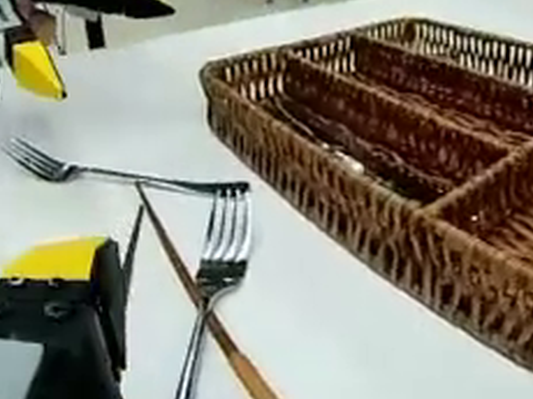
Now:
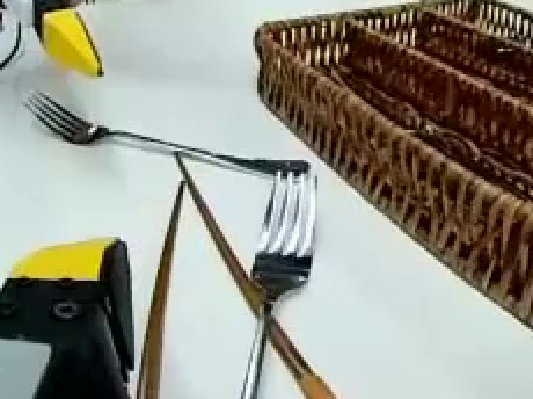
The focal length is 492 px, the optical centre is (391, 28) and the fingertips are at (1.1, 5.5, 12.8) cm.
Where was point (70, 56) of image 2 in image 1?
[39, 82]
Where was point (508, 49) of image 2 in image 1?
[434, 66]
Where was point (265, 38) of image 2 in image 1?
[208, 75]
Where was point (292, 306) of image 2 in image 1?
[229, 301]
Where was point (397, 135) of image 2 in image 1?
[310, 151]
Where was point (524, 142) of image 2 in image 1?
[438, 150]
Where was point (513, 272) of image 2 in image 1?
[412, 263]
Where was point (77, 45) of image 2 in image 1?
[44, 72]
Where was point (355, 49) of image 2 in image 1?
[294, 79]
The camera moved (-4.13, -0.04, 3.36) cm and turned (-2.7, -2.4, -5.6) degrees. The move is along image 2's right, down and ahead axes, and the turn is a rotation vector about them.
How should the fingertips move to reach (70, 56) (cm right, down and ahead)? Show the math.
Same point in image 1: (39, 82)
Lens distortion: too large to triangulate
Depth: about 22.8 cm
Right of the camera: about -17.6 cm
Down from the camera: about 1.5 cm
From the fingertips = (right, down, depth) - fingertips = (-17.6, 1.5, 22.8) - (1.1, 5.5, 12.8) = (-18.7, -4.0, 10.0) cm
Between the fingers? no
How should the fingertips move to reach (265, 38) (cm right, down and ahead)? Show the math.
Same point in image 1: (208, 75)
Lens distortion: too large to triangulate
Depth: about 33.0 cm
Right of the camera: about -8.6 cm
Down from the camera: about 0.6 cm
From the fingertips = (right, down, depth) - fingertips = (-8.6, 0.6, 33.0) - (1.1, 5.5, 12.8) = (-9.7, -4.9, 20.2) cm
Between the fingers? no
